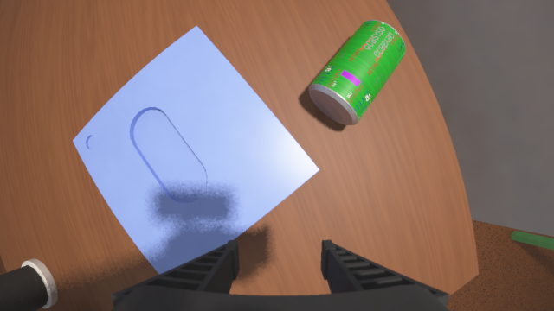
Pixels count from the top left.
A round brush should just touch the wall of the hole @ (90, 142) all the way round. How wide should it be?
About 0.017 metres
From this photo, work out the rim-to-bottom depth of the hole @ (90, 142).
About 0.005 metres
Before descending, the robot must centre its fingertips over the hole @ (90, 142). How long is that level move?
About 0.237 metres
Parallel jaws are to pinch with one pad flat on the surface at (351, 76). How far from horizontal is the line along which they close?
About 83 deg
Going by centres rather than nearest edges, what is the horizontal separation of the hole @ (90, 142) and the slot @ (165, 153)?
About 0.107 metres
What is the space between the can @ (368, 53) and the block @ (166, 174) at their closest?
About 0.048 metres
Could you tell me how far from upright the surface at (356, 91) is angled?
About 75 deg
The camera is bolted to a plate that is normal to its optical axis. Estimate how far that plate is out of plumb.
About 86 deg
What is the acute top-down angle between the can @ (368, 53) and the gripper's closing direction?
About 51 deg
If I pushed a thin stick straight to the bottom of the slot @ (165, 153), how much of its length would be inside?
About 0.009 metres
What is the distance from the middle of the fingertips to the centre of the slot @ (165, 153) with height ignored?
About 0.135 metres
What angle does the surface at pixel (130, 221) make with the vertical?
About 90 deg
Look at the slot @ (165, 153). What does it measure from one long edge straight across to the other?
About 0.051 metres
